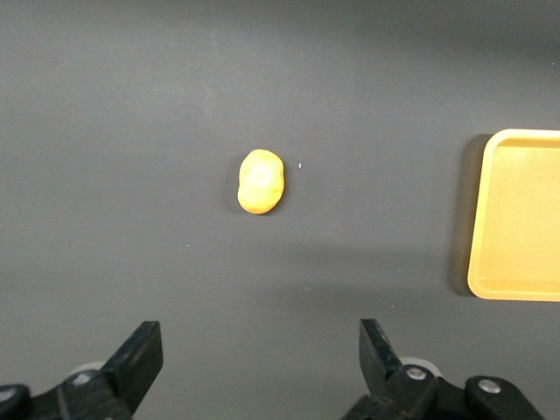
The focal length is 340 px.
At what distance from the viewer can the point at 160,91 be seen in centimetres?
50.6

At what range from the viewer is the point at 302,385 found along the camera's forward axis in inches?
23.10

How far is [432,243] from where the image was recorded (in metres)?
0.547

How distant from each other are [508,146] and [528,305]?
0.888ft

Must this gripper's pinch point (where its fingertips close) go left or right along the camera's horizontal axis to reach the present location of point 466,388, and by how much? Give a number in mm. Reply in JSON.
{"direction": "right", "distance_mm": 65}

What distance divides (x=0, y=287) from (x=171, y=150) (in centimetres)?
36.8

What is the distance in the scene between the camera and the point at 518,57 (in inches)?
19.74

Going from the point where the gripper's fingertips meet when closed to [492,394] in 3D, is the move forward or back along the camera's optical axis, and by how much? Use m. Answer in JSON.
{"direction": "back", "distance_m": 0.072}

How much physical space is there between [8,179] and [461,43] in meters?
0.722

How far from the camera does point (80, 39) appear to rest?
1.620 ft

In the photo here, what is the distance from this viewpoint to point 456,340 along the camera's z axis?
575 mm

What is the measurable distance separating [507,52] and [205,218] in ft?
1.708

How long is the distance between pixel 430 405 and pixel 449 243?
19.95 inches

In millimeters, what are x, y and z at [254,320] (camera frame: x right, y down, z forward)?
(-48, 179, 567)

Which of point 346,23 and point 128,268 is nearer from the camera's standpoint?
point 346,23

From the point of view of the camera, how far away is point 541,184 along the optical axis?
1.737 feet

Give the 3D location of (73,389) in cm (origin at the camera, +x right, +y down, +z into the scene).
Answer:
(-6.2, 5.2, 10.0)

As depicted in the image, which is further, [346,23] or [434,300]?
[434,300]

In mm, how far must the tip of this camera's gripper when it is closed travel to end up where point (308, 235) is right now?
384

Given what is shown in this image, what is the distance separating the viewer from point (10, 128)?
0.513 metres

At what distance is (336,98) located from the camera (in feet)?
1.672

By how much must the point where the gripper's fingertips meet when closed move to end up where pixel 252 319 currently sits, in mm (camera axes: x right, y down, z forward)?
(-40, 115, 402)

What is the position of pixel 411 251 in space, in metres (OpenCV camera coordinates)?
(0.209, 0.061, 0.549)

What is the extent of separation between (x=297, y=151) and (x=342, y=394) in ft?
1.394

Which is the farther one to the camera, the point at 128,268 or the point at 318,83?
the point at 128,268
